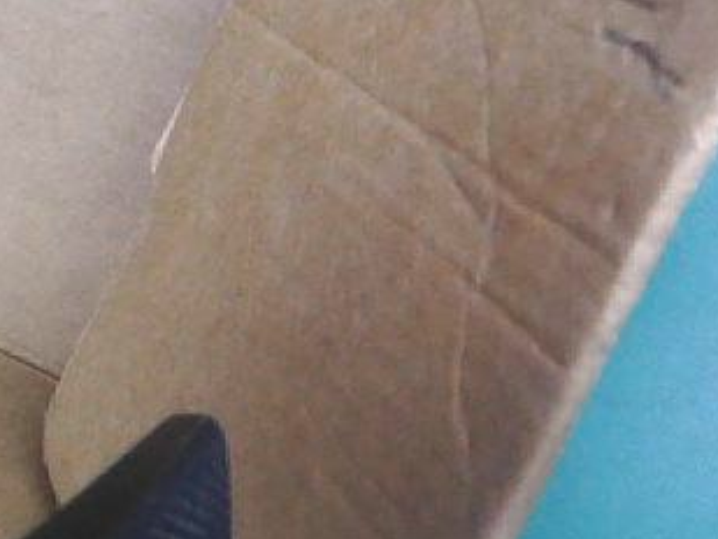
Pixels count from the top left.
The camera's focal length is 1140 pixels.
Check whether the distance from the camera to pixel (119, 184) exceeds 3.9 inches.
A. No
B. Yes
-> B
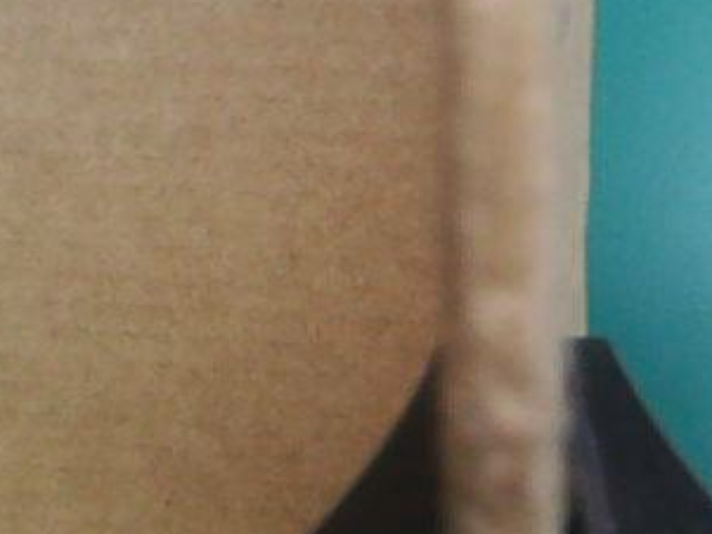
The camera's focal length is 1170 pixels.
Check whether the distance from the camera to pixel (701, 461) exceeds 6.2 inches.
A. No
B. Yes
-> B
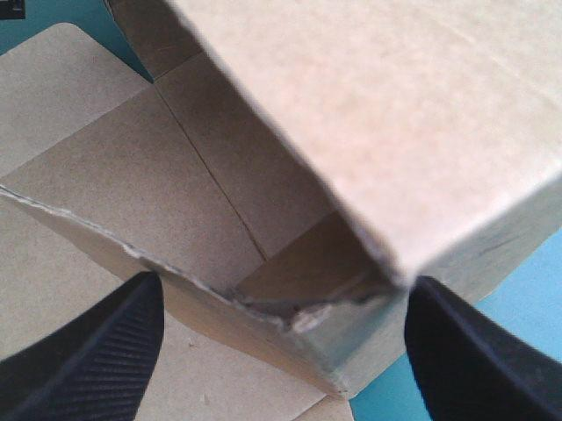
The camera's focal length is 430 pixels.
Check whether the distance from the camera to pixel (102, 74) exceeds 25 inches.
A. No
B. Yes
-> A
